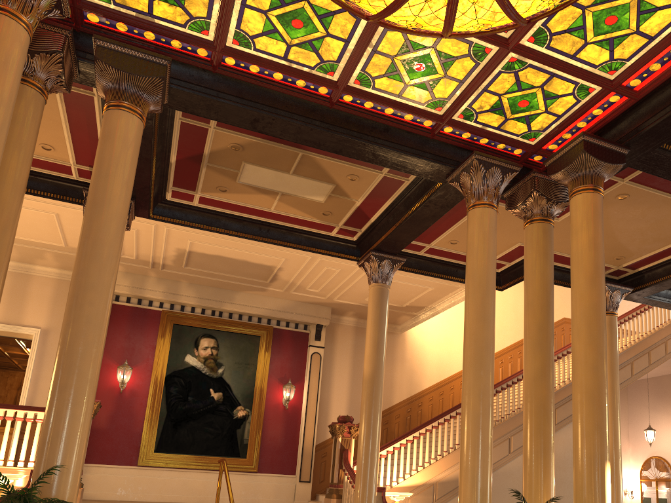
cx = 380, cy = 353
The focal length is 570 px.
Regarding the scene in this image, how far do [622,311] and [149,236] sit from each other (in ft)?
48.3

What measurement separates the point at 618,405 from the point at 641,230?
307 centimetres

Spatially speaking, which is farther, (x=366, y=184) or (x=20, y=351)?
(x=20, y=351)

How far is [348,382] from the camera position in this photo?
47.6 feet

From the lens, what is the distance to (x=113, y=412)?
12.1 m

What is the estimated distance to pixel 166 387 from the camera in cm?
1256

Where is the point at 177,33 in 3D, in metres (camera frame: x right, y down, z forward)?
(-1.95, -3.02, 5.38)

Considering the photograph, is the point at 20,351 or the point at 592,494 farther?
the point at 20,351

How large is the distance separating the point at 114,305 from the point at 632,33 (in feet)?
36.3

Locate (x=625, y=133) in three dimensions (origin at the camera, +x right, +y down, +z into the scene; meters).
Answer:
(2.65, -2.41, 6.24)

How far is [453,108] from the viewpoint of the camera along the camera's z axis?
20.4ft

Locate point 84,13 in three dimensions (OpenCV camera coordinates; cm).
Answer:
(-276, -312, 523)

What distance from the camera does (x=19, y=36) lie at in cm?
426

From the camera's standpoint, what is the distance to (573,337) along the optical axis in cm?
598

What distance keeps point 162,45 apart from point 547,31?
3.67 metres

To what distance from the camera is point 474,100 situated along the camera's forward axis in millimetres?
6125

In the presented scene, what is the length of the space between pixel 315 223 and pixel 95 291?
16.1ft

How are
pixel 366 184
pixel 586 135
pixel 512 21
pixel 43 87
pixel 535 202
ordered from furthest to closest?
pixel 366 184
pixel 535 202
pixel 586 135
pixel 43 87
pixel 512 21

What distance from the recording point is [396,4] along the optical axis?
4.41m

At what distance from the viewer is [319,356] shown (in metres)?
14.0

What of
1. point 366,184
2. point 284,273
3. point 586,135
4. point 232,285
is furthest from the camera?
point 232,285

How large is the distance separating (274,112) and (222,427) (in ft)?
27.4

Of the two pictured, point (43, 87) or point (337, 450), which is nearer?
point (43, 87)
